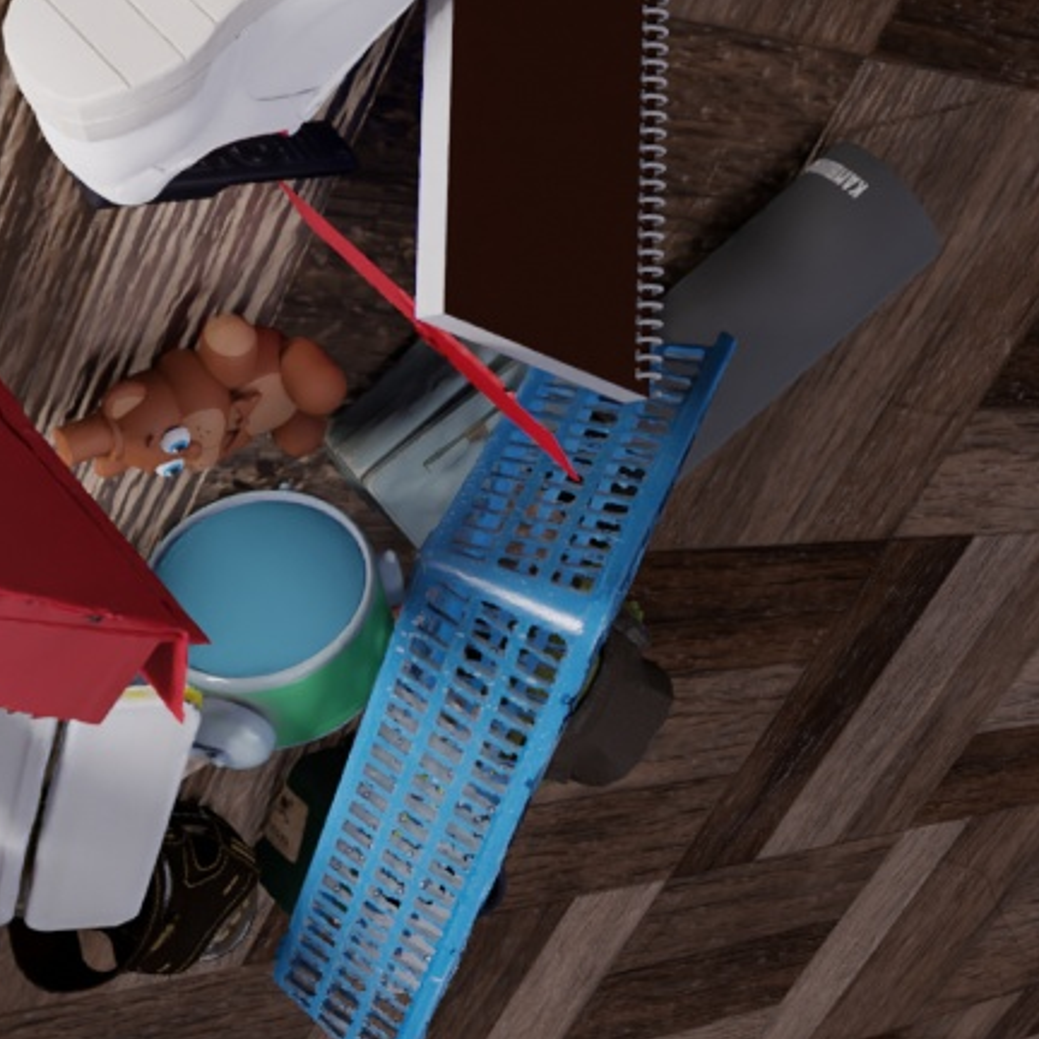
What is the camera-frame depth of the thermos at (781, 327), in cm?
120.2
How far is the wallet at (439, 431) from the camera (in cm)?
113.9
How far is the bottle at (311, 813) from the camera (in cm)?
132.1
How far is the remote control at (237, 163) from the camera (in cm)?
94.2
